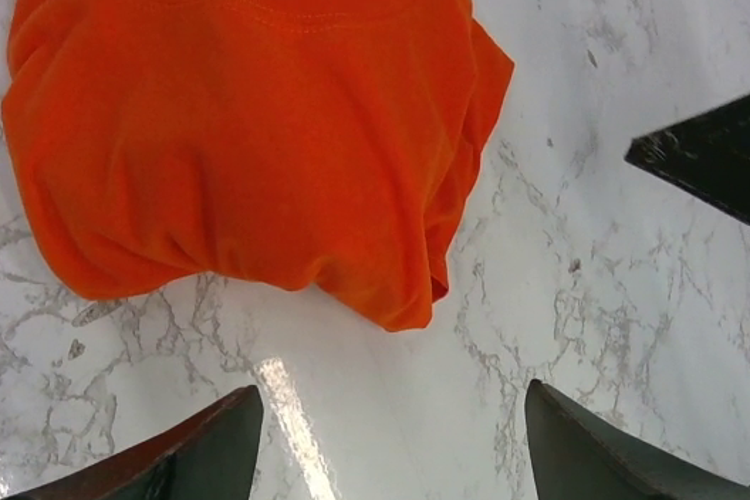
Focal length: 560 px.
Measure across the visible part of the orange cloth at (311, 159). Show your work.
Physical size ≈ 22.2 cm
Opposite edges: (13, 159), (479, 159)
Apparent size = 479 - 13 = 466 px
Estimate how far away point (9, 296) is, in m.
0.23
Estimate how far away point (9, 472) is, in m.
0.22
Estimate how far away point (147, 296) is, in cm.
25.1
